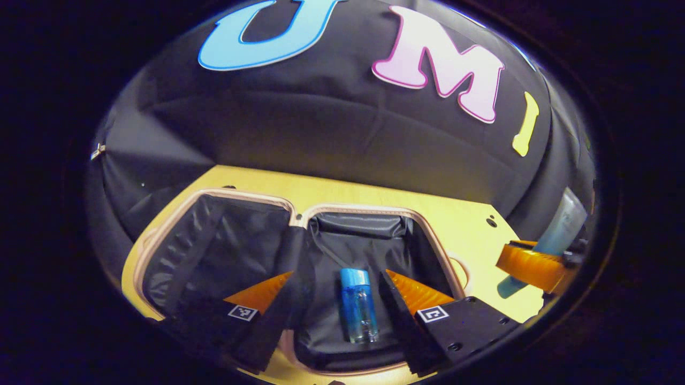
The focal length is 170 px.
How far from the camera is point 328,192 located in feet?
1.49

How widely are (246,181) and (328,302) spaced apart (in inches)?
15.77

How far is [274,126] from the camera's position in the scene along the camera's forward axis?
331 millimetres

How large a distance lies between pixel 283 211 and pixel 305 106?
9.25 inches

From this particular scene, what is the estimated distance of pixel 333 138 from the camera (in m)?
0.36

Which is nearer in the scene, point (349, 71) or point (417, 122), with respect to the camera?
point (349, 71)

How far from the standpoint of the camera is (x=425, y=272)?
0.23 meters

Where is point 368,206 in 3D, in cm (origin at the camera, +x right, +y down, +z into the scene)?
(5.0, 2.0, 30.9)

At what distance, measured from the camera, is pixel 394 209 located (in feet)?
1.02

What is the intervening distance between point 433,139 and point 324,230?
343 millimetres

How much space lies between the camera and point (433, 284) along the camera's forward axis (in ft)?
0.63

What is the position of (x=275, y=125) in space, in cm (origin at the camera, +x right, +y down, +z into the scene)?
(-14.5, -17.8, 32.9)

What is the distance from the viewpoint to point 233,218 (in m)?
0.25

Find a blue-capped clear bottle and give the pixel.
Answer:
(358, 313)

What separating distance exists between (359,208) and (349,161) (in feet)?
0.57

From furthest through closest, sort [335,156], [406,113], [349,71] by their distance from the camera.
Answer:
1. [335,156]
2. [406,113]
3. [349,71]

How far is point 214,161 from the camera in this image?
16.53 inches

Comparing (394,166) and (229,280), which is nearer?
(229,280)

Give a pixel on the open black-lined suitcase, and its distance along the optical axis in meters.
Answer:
(374, 209), 0.308 meters
